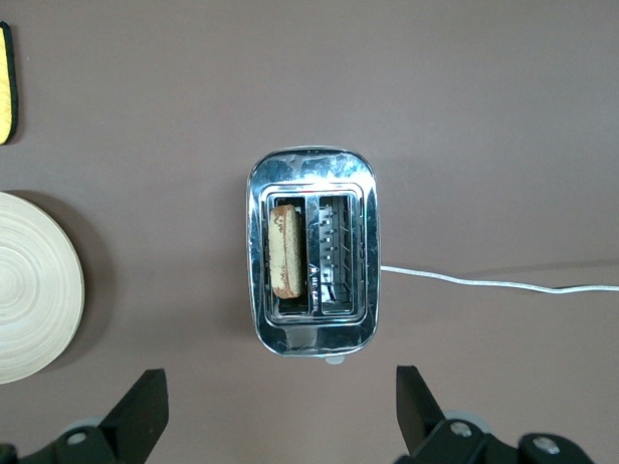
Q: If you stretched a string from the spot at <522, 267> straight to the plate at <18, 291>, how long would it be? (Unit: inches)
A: 31.8
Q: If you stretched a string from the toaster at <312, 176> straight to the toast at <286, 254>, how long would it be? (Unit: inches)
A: 3.7
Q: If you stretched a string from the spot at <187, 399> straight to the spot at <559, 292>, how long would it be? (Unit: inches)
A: 25.7
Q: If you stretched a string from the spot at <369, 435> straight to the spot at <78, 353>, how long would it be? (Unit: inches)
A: 20.1
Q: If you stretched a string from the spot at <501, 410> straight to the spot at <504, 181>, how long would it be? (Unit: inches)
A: 15.5
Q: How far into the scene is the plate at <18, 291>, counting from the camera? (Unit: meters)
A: 0.595
